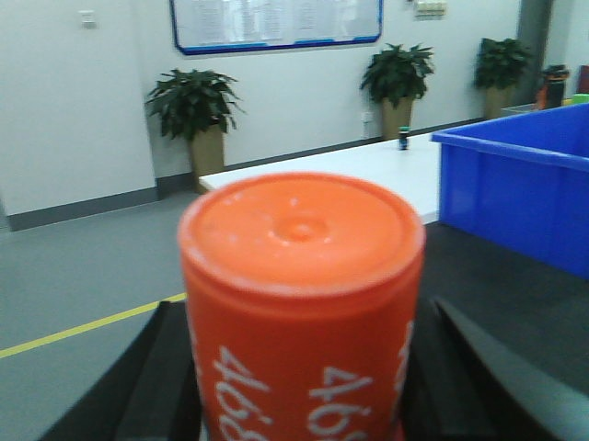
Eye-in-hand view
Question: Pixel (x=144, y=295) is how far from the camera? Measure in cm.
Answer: Close to 241.1 centimetres.

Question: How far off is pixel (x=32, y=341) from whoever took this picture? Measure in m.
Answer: Roughly 2.030 metres from the viewpoint.

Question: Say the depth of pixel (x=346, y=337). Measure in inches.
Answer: Its depth is about 3.2 inches.

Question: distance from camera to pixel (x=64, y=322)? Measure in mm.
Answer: Around 2183 millimetres.

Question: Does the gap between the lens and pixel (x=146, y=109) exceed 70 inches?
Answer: yes

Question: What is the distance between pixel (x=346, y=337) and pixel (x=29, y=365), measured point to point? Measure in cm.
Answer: It comes to 221.1 centimetres.

